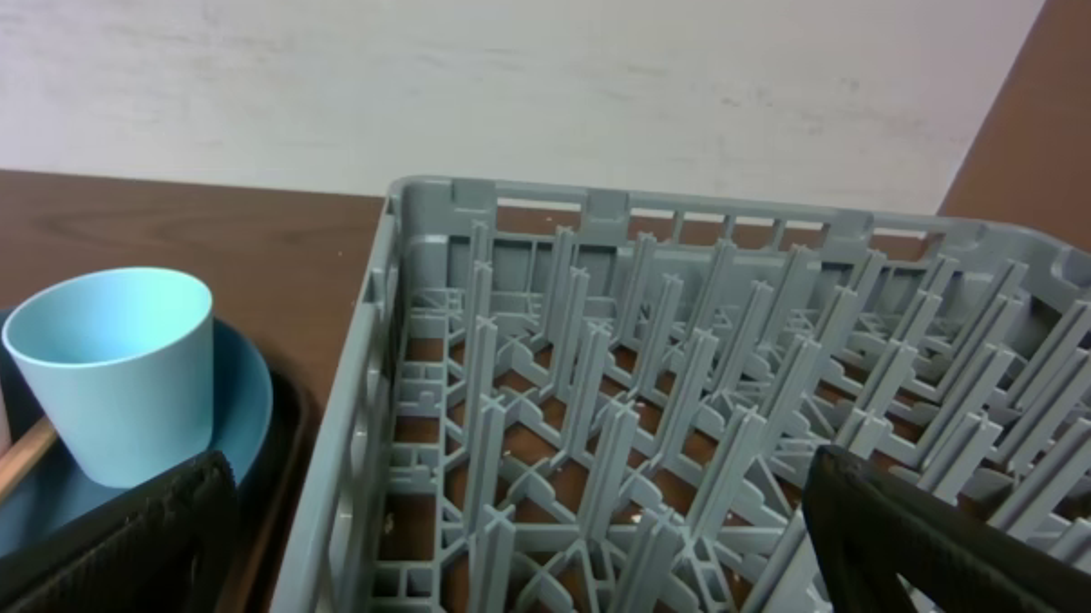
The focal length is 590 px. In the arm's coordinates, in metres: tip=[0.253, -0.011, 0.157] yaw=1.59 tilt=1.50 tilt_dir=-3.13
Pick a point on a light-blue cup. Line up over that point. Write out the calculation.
Light-blue cup: at (107, 339)
Going straight down, the gripper lands: below the image
Gap right in the image: about -0.185 m
Gap up in the image: about 0.164 m
Image right, in the arm's axes = (cos(yaw), sin(yaw)) = (cos(1.59), sin(1.59)) = (-0.019, 1.000)
Image up, in the arm's axes = (-sin(yaw), cos(yaw)) = (-1.000, -0.019)
Move = gap right * image right + gap up * image up = -0.185 * (-0.019, 1.000) + 0.164 * (-1.000, -0.019) = (-0.160, -0.188) m
New position = tip + move = (0.253, -0.011) + (-0.160, -0.188) = (0.093, -0.199) m
Distance to move = sqrt((-0.160)^2 + (-0.188)^2) = 0.247 m
Lined up before the move (within 0.02 m)? 0.247 >= 0.02, so no
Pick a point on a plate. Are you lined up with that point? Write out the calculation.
Plate: at (55, 494)
Going straight down, the gripper lands: below the image
Gap right in the image: about -0.195 m
Gap up in the image: about 0.118 m
Image right, in the arm's axes = (cos(yaw), sin(yaw)) = (cos(1.59), sin(1.59)) = (-0.019, 1.000)
Image up, in the arm's axes = (-sin(yaw), cos(yaw)) = (-1.000, -0.019)
Move = gap right * image right + gap up * image up = -0.195 * (-0.019, 1.000) + 0.118 * (-1.000, -0.019) = (-0.114, -0.197) m
New position = tip + move = (0.253, -0.011) + (-0.114, -0.197) = (0.139, -0.208) m
Distance to move = sqrt((-0.114)^2 + (-0.197)^2) = 0.228 m
Lined up (within 0.02 m)? 0.228 >= 0.02, so no
